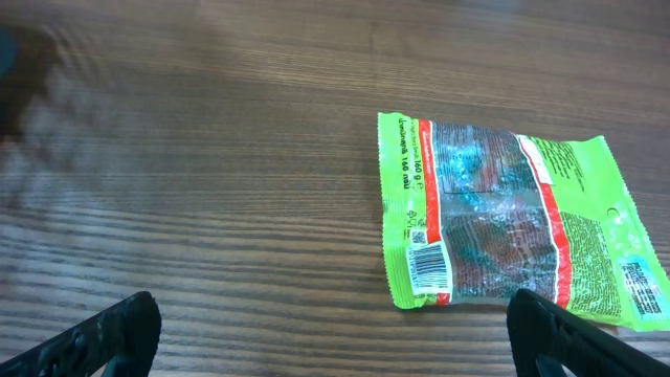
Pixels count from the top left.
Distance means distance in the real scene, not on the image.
the spot at x=216, y=204 to the spot at x=210, y=53 dist - 14.1 cm
the spot at x=1, y=212 depth (from camera) - 19.2 cm
the spot at x=210, y=53 depth value - 28.0 cm
estimated depth of the spot at x=269, y=243 - 20.8 cm
measured depth of the spot at x=514, y=42 - 36.0 cm
